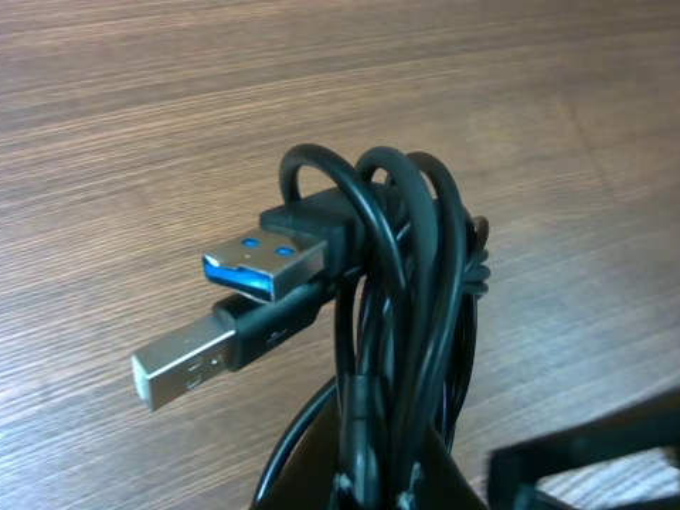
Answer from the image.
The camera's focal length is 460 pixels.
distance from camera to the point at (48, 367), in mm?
235 millimeters

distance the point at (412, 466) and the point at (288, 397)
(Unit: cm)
19.0 centimeters

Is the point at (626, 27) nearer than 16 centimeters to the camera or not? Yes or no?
no

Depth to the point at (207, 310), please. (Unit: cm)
25.4 centimeters

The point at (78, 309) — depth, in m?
0.245 meters

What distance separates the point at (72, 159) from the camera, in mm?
269 millimeters

